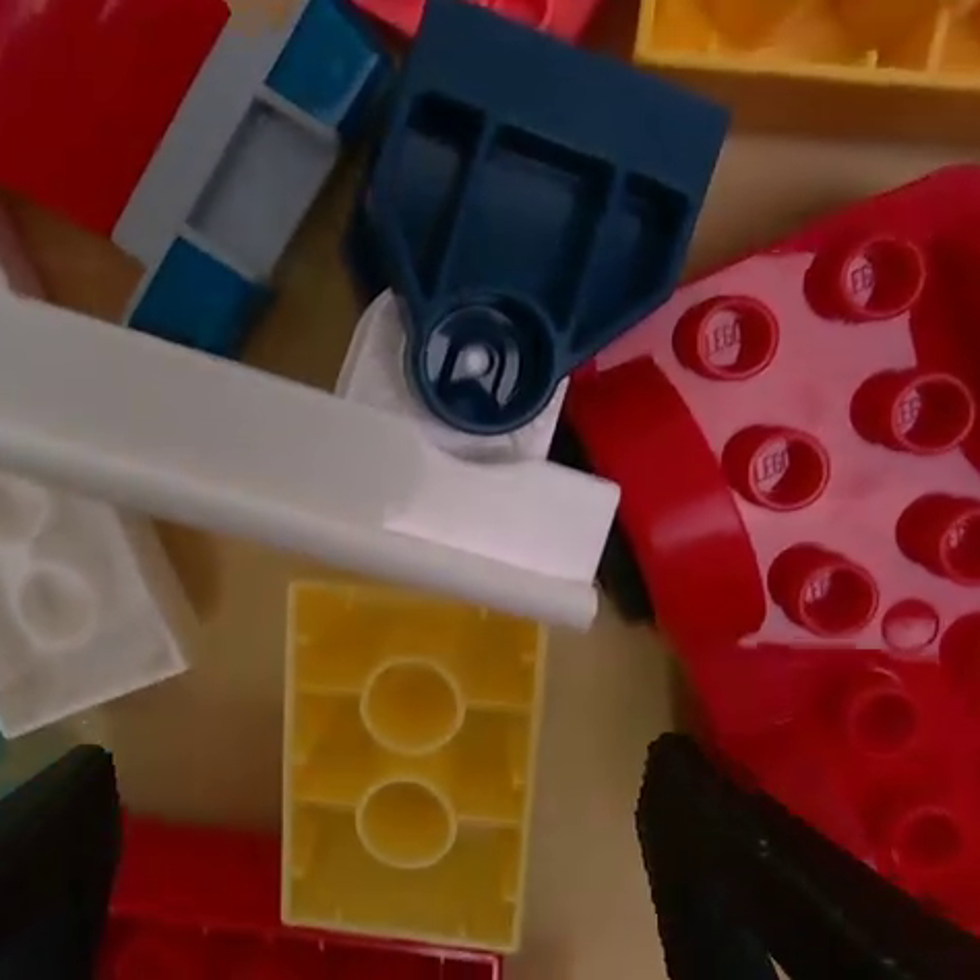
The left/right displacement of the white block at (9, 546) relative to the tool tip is 2.1 inches left.
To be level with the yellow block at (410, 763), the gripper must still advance 0.3 inches.
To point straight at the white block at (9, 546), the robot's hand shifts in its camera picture up.
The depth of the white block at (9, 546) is 4.5 inches.
